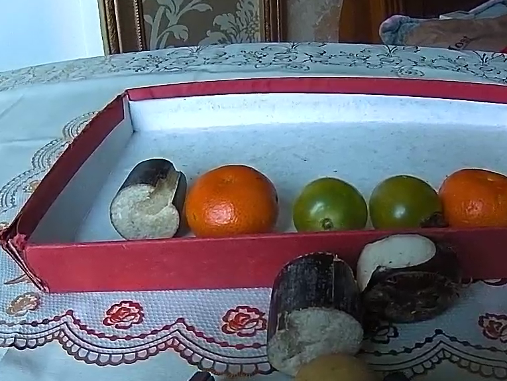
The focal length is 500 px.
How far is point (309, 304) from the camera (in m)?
0.164
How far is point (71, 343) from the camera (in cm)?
19.0
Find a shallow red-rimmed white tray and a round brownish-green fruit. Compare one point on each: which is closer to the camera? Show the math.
Shallow red-rimmed white tray: at (361, 132), depth ~ 34.3 cm
Round brownish-green fruit: at (328, 204), depth ~ 22.0 cm
Compare the depths: 22.0 < 34.3
Closer: round brownish-green fruit
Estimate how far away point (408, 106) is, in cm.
35.5
